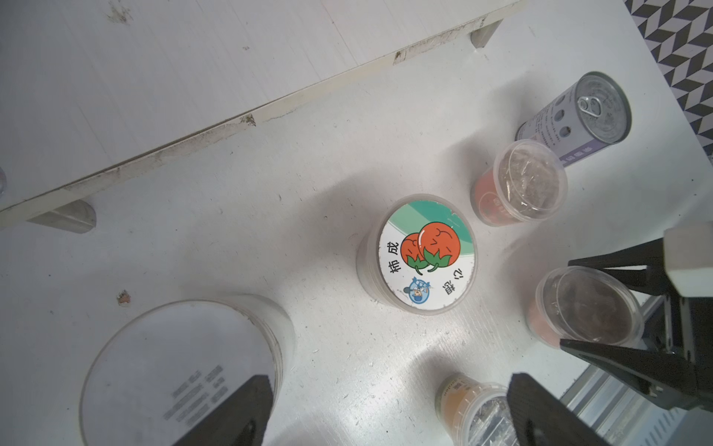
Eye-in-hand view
Depth to the spot at x=173, y=367, please. [inches] -> ~4.9in
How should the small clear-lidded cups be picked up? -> Grip them gently around the sides so the thin plastic isn't crushed.
Straight-line distance, the spot at x=173, y=367 to the tomato-lid jar at x=418, y=254? [inches] -> ~6.0in
Please tell me the depth of the tomato-lid jar at x=418, y=254 as seen from the camera. [inches] -> ~7.1in
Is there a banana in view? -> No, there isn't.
Need to know the nearer one: the surface at x=179, y=69 or the surface at x=551, y=280. -> the surface at x=179, y=69
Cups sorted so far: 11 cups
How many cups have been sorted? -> 11 cups.
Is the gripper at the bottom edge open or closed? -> The gripper is open, with its two dark fingers spread apart.
